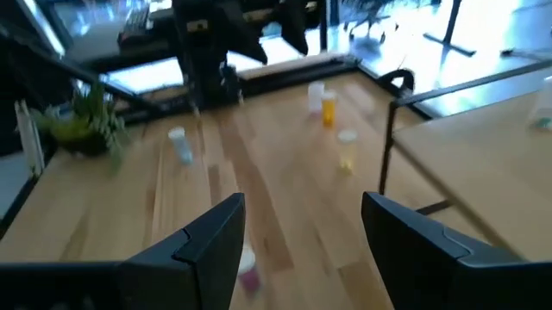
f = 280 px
Am I right that the spot at [531, 27] is closer to the camera than the spot at [89, 96], or not? No.
Depth estimate for the spot at [348, 34], please. I need it in cm. 350.1 centimeters.
Tell me: the spot at [523, 252] or the spot at [422, 24], which is nearer the camera? The spot at [523, 252].
How far is the spot at [68, 241] from where the picture was taken (cm)? 39.7 centimeters.
Taking depth into account, what's the distance between the spot at [164, 253] and the spot at [531, 27] (cm)? 411.8 centimeters.
What distance separates the spot at [164, 253] from the camera (cm)? 6.0 centimeters.
